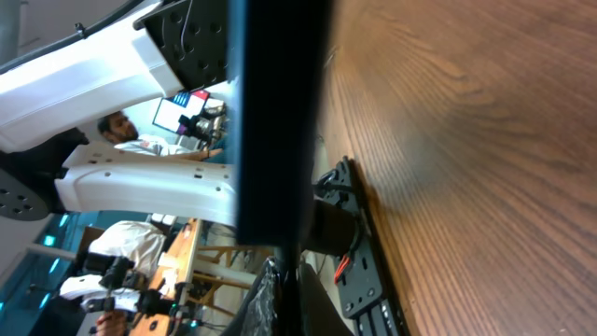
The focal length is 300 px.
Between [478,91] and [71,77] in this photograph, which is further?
[478,91]

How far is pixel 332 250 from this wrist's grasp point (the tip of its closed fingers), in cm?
29.2

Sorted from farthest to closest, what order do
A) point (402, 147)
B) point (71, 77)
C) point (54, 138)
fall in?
point (402, 147) → point (54, 138) → point (71, 77)

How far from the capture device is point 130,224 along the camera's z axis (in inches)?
85.97

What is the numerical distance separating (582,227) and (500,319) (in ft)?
0.30

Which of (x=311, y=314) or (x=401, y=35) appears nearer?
(x=311, y=314)

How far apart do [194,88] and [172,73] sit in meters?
0.02

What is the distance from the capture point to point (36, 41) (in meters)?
3.59

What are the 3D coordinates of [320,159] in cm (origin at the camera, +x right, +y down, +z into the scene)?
(5.1, -1.6, 63.7)

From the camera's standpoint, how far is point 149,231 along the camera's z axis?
2.15 meters

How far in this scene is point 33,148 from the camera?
0.879ft

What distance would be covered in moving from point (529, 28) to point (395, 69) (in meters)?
0.21

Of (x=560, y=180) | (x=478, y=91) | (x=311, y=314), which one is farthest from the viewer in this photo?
(x=478, y=91)

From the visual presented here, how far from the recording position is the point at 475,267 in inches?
10.72

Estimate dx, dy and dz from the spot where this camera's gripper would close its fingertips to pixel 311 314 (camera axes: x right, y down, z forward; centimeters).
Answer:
(0.3, -0.4, -3.2)

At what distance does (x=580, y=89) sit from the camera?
0.831ft

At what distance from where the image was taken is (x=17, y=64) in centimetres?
22.9

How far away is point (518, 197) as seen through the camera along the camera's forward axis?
0.26 meters

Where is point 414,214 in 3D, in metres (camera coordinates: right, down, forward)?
(0.141, 0.056, 0.359)

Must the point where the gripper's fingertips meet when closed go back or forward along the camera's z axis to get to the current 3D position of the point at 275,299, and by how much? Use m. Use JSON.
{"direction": "back", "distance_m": 0.025}

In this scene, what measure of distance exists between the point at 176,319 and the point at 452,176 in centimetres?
125.3

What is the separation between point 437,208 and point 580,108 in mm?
150

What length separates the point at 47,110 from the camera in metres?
0.23

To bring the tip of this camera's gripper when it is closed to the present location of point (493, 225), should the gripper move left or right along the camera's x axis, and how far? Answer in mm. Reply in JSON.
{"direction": "right", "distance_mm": 179}

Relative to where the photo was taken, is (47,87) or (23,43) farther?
(23,43)

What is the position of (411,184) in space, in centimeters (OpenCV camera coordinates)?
(14.5, 2.2, 38.0)

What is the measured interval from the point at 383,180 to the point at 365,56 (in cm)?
33.0
